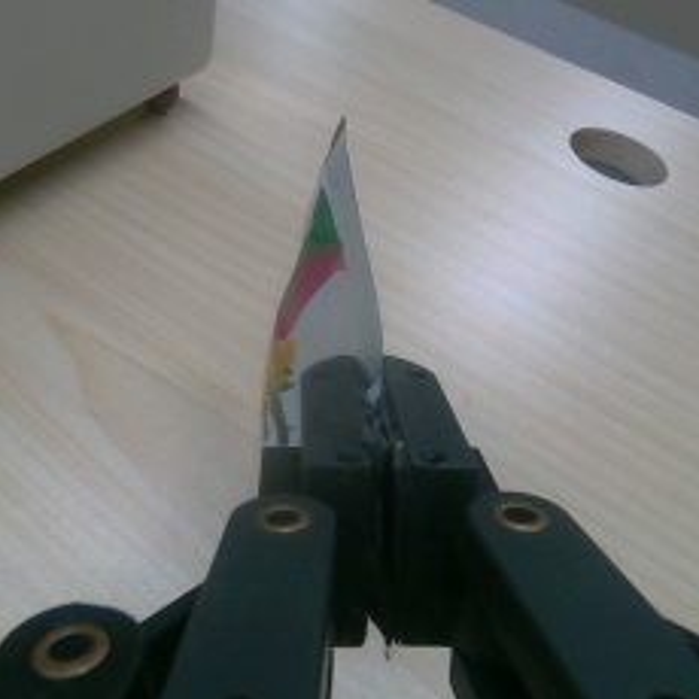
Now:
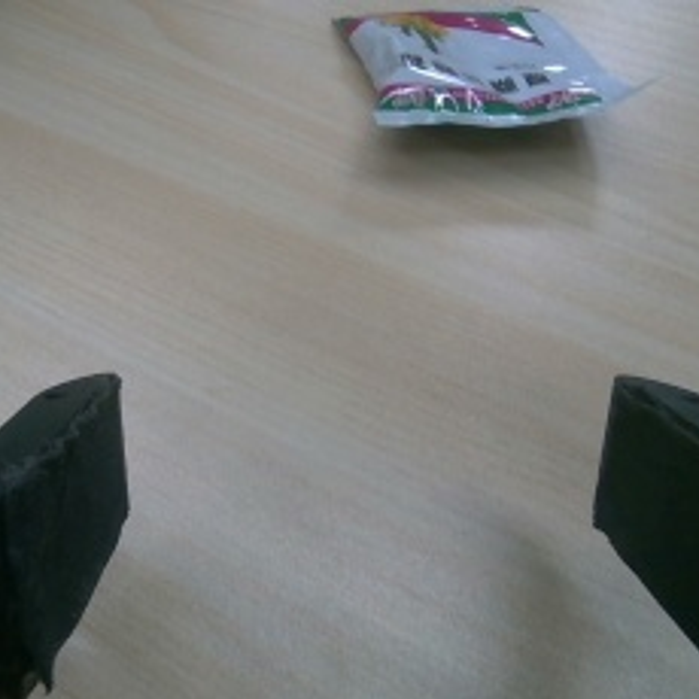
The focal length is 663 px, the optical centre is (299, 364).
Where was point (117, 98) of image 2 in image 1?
[7, 502]
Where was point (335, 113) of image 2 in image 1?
hidden
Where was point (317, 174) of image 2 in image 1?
hidden
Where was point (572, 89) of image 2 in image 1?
hidden
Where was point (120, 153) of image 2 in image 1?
out of view
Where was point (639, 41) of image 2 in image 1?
[596, 477]
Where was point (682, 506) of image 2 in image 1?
on the gripper
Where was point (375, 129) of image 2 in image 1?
hidden
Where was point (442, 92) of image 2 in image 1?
hidden
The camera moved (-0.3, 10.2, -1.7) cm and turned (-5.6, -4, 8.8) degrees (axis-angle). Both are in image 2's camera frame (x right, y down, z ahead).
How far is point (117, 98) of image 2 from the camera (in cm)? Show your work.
Same point in image 1: (7, 502)
Lens distortion: small
With the camera's turn undone = (7, 502) rotated by (5.6, 4, -8.8) degrees = (84, 470)
Shift in y = 470 - 98 = 372 px
Pixels from centre = 470 - 364 = 106 px
Depth = (focal length × move down - pixels from centre × move ahead) / shift = (663 × 10.2 - 106 × (-1.7)) / 372 = (6762.6 - (-180.2)) / 372 = 6942.8 / 372 = 18.7 cm
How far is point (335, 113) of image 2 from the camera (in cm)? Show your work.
Same point in image 1: hidden, so can't triangulate
Depth ≈ 18.2 cm
